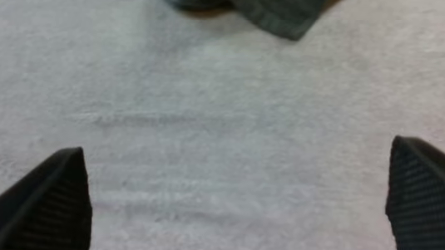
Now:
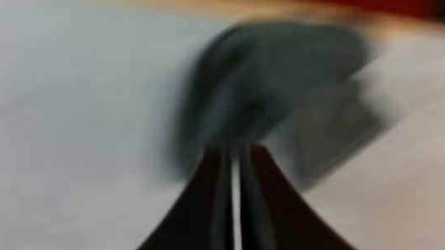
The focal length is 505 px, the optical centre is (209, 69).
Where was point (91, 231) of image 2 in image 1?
[122, 38]
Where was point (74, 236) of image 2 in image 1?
[109, 42]
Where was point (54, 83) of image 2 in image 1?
out of view
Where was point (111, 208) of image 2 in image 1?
[137, 21]
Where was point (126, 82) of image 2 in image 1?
out of view
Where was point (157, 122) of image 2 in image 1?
out of view
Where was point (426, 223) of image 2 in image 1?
out of view
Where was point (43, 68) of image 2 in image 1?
out of view
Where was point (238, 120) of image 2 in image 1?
out of view
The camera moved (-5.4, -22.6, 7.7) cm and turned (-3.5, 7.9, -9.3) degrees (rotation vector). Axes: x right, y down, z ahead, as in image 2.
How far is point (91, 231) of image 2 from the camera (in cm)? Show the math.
In image 1: (122, 38)
Lens distortion: small
Without the rotation = (122, 38) rotated by (3.5, -7.9, 9.3) degrees = (57, -15)
Parallax in y = -15 - 231 = -246 px
Pixels from centre = -15 - 69 = -84 px
Depth = (focal length * move down - pixels from centre * move ahead) / parallax = (505 * (-22.6) - (-84) * 7.7) / (-246) = (-11413 - (-646.8)) / (-246) = -10766.2 / (-246) = 43.8 cm
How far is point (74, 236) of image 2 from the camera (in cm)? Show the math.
In image 1: (109, 42)
Lens distortion: small
Without the rotation = (109, 42) rotated by (3.5, -7.9, 9.3) degrees = (42, -13)
Parallax in y = -13 - 236 = -249 px
Pixels from centre = -13 - 69 = -82 px
Depth = (focal length * move down - pixels from centre * move ahead) / parallax = (505 * (-22.6) - (-82) * 7.7) / (-249) = (-11413 - (-631.4)) / (-249) = -10781.6 / (-249) = 43.3 cm
